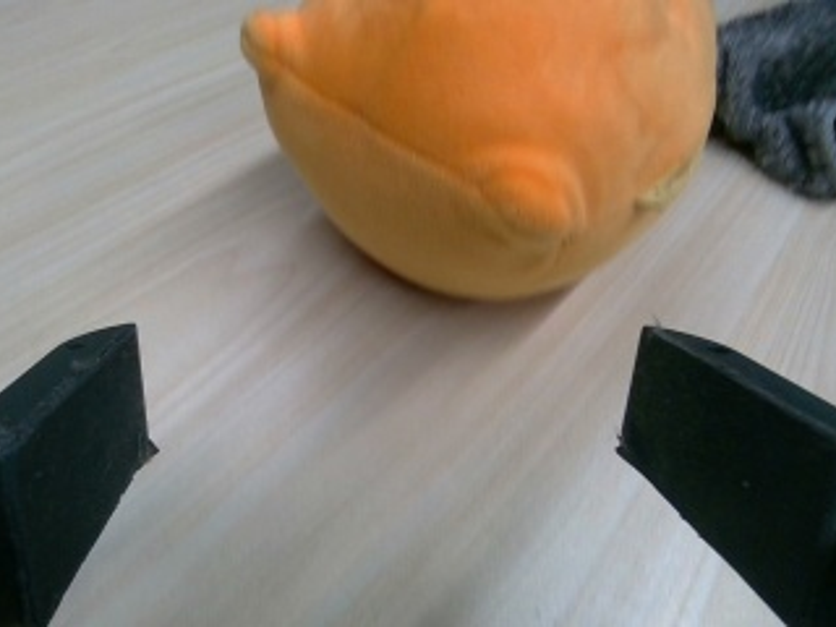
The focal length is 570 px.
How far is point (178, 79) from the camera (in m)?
0.289
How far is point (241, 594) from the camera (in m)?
0.139
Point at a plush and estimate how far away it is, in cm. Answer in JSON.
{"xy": [489, 124], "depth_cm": 12.6}
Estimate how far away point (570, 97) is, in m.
0.126
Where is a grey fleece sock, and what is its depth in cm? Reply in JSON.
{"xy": [800, 108], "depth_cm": 24.1}
